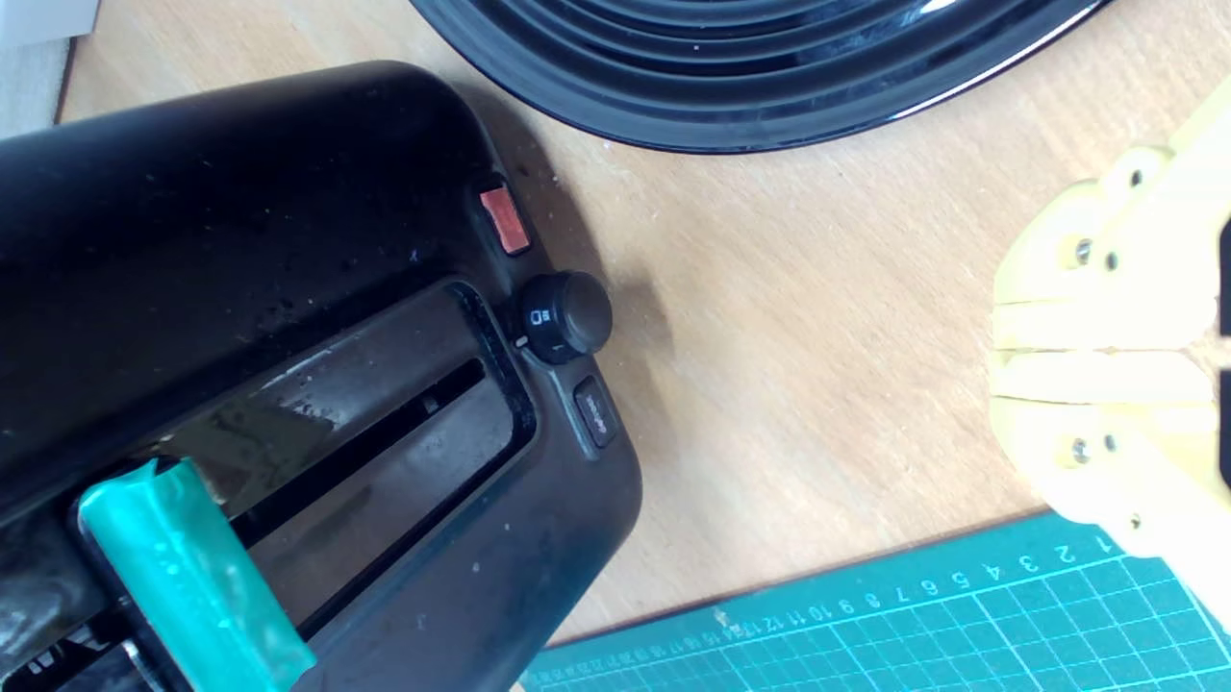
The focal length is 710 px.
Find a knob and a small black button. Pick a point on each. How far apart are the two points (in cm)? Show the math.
Knob: at (565, 304), depth: about 27.7 cm
Small black button: at (596, 409), depth: about 31.0 cm
Offset across the image: about 4.5 cm
Depth offset = 31.0 - 27.7 = 3.3 cm
Distance = sqrt(offset across the image^2 + depth offset^2) = sqrt(4.5^2 + 3.3^2) = 5.6 cm
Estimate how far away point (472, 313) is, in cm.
26.6
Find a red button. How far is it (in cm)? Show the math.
Location: (497, 200)
Edge pixels: (491, 189), (520, 251)
Size in pixels = sqrt((520 - 491)^2 + (251 - 189)^2) = 68 px
Real size: about 2.7 cm
Distance = focal length * real size / size in pixels = 710 * 2.7 / 68 = 28.2 cm
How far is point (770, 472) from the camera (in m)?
0.335
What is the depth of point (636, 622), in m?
0.437
